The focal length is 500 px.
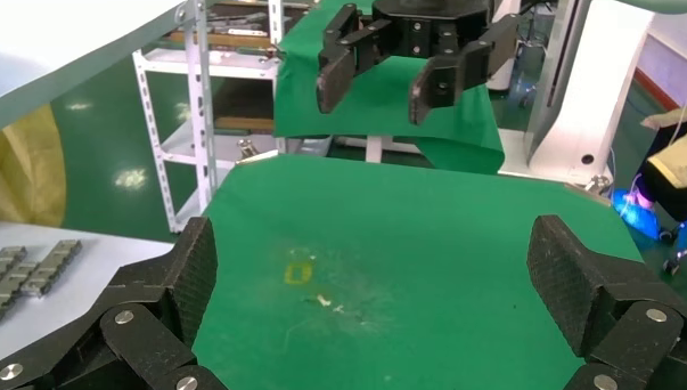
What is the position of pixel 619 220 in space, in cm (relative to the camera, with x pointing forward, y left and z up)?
(74.4, -41.2, -3.9)

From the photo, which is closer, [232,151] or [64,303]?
[64,303]

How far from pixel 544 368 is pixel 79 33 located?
553mm

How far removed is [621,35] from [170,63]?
156.4cm

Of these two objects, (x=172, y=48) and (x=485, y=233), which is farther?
(x=172, y=48)

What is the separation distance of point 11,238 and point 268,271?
1.601 ft

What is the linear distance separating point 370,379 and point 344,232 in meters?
0.231

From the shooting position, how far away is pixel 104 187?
2182mm

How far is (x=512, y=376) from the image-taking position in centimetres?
49.6

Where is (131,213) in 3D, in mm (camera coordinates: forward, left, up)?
(2042, 881, -79)

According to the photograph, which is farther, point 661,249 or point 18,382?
point 661,249

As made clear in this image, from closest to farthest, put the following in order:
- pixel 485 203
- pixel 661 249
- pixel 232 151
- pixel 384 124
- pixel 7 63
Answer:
pixel 7 63
pixel 485 203
pixel 384 124
pixel 232 151
pixel 661 249

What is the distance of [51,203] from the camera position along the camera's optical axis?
2.812 feet

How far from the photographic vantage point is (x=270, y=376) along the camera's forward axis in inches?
18.64

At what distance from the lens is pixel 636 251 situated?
0.685 m

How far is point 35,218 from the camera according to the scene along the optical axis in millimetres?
851

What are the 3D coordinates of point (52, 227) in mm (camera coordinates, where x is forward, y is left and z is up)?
(875, 521, -58)

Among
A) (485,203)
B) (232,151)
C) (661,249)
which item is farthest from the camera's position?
(661,249)

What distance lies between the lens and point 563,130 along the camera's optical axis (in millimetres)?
1966

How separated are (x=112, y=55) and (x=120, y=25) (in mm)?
45

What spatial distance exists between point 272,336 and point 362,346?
0.094 metres

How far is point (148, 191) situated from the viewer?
2.181 meters

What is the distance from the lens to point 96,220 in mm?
1992
